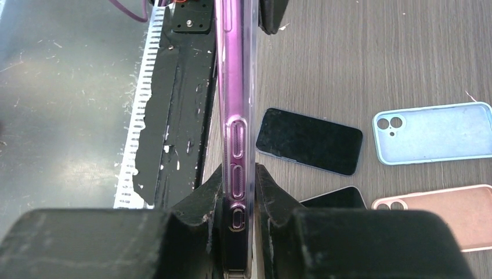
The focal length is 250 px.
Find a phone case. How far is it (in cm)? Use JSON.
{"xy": [440, 133], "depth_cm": 34.2}
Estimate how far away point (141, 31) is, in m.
0.45
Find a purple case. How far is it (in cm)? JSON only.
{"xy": [236, 11], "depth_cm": 6.9}
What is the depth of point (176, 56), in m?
0.43
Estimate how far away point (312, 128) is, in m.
0.37
